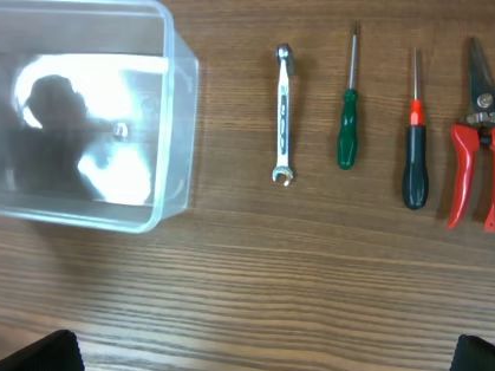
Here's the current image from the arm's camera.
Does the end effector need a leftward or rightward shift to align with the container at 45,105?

left

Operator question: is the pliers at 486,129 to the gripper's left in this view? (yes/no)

no

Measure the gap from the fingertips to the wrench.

approximately 29.3 cm

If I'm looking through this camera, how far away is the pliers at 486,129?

approximately 34.0 cm

